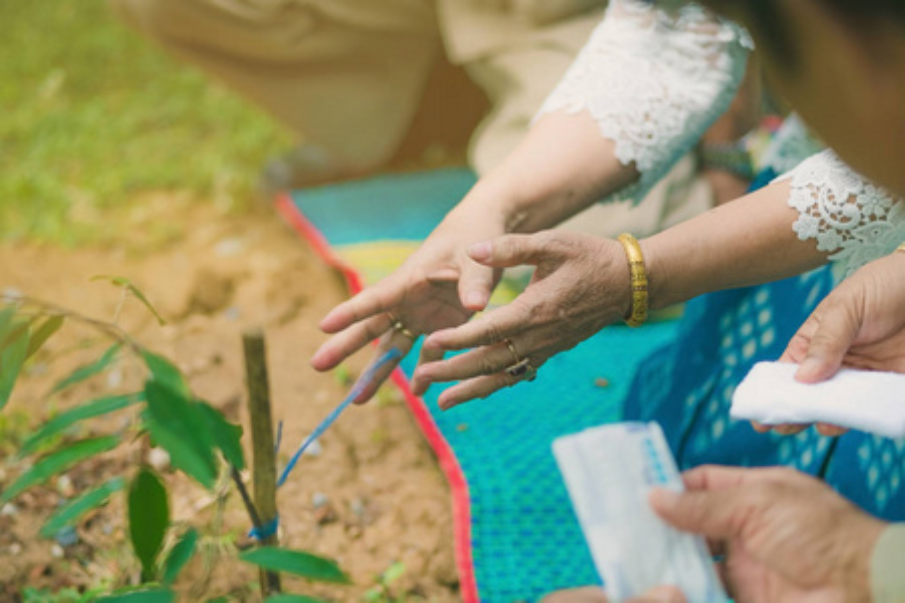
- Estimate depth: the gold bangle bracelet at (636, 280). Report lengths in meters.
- Its depth is about 1.088m.
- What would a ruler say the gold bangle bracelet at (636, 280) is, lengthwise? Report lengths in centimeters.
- I make the gold bangle bracelet at (636, 280) about 6.9cm.
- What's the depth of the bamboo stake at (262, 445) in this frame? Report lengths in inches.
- Roughly 39.8in from the viewpoint.
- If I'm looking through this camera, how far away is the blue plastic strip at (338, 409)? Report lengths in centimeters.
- 107.7cm, roughly.
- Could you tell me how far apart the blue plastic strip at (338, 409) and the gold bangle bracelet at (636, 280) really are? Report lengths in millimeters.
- I get 242mm.
